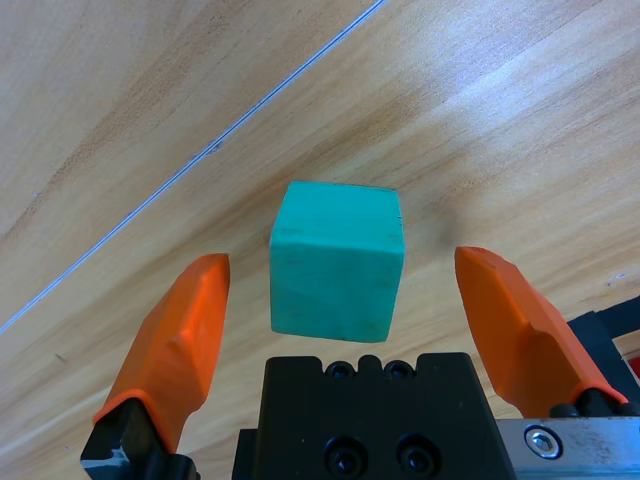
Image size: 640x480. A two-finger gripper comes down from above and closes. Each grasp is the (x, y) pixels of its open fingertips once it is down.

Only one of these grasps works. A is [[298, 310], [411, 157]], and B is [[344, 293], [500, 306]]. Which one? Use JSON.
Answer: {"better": "A", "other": "finger_hits_object"}

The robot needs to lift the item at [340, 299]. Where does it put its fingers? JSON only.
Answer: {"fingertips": [[255, 235], [422, 248]]}

